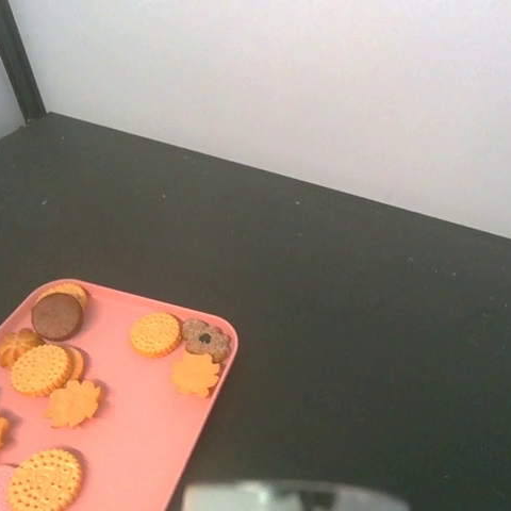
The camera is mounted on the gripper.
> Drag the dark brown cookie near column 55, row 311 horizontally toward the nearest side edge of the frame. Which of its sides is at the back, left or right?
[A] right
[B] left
[A]
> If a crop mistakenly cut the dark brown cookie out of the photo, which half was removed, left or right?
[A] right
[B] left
[B]
